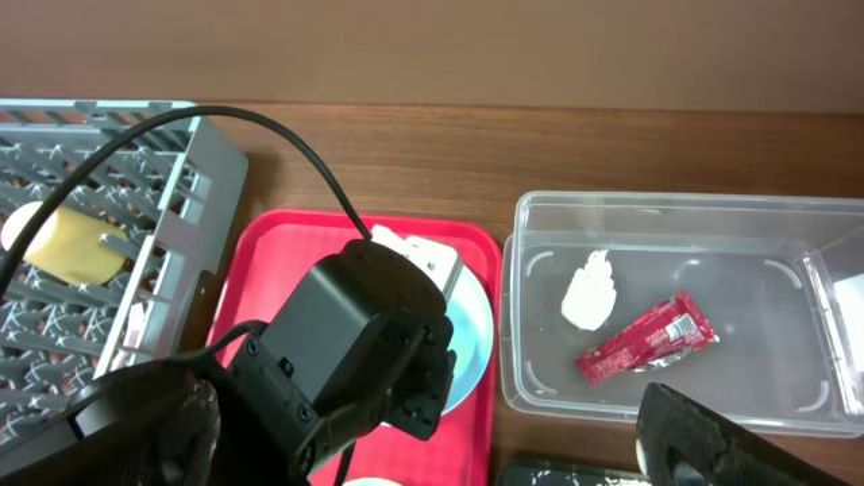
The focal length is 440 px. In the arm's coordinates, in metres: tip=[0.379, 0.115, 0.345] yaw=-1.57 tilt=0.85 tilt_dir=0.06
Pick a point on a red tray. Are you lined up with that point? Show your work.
Red tray: at (446, 461)
Where the gripper would land if it went straight down: (453, 430)
Offset right in the picture ≈ -0.008 m
Offset up in the picture ≈ -0.026 m
Picture right, in the arm's axes = (cos(yaw), sin(yaw)) = (cos(-1.57), sin(-1.57)) = (0.001, -1.000)
Picture up, in the arm's axes = (-sin(yaw), cos(yaw)) = (1.000, 0.001)
Move = offset right * picture right + offset up * picture up = -0.008 * (0.001, -1.000) + (-0.026) * (1.000, 0.001) = (-0.026, 0.008) m
New position = tip + move = (0.379, 0.115) + (-0.026, 0.008) = (0.353, 0.123) m
Distance to move = sqrt((-0.026)^2 + 0.008^2) = 0.027 m
Lined up (within 0.02 m)? 0.027 >= 0.02, so no
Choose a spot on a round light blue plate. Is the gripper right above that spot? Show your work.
Round light blue plate: at (469, 309)
Where the gripper would land if it went straight down: (453, 430)
Offset right in the picture ≈ 0.018 m
Offset up in the picture ≈ 0.115 m
Picture right, in the arm's axes = (cos(yaw), sin(yaw)) = (cos(-1.57), sin(-1.57)) = (0.001, -1.000)
Picture up, in the arm's axes = (-sin(yaw), cos(yaw)) = (1.000, 0.001)
Move = offset right * picture right + offset up * picture up = 0.018 * (0.001, -1.000) + 0.115 * (1.000, 0.001) = (0.115, -0.018) m
New position = tip + move = (0.379, 0.115) + (0.115, -0.018) = (0.494, 0.097) m
Distance to move = sqrt(0.115^2 + (-0.018)^2) = 0.116 m
Lined up (within 0.02 m)? 0.116 >= 0.02, so no
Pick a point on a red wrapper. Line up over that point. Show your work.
Red wrapper: at (670, 330)
Where the gripper would land if it went straight down: (453, 430)
Offset right in the picture ≈ 0.208 m
Offset up in the picture ≈ 0.089 m
Picture right, in the arm's axes = (cos(yaw), sin(yaw)) = (cos(-1.57), sin(-1.57)) = (0.001, -1.000)
Picture up, in the arm's axes = (-sin(yaw), cos(yaw)) = (1.000, 0.001)
Move = offset right * picture right + offset up * picture up = 0.208 * (0.001, -1.000) + 0.089 * (1.000, 0.001) = (0.089, -0.208) m
New position = tip + move = (0.379, 0.115) + (0.089, -0.208) = (0.468, -0.093) m
Distance to move = sqrt(0.089^2 + (-0.208)^2) = 0.226 m
Lined up before moving (within 0.02 m)? 0.226 >= 0.02, so no
